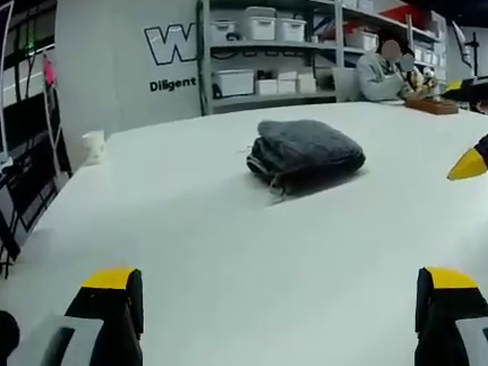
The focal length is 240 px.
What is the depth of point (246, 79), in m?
2.398
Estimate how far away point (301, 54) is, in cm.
297.8
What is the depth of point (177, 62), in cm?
232.6
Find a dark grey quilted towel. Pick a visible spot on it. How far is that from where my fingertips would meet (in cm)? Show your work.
Where the fingertips would meet: pixel (271, 259), depth ≈ 12.4 cm
Dark grey quilted towel: pixel (300, 154), depth ≈ 35.7 cm
Ahead = object depth - fingertip depth = 35.7 - 12.4 = 23.3 cm
Right of the fingertips ≈ 3.9 cm
Down from the fingertips ≈ -6.9 cm
Total distance = √(ahead² + right² + down²) = √(23.3² + 3.9² + (-6.9)²) = 24.6 cm
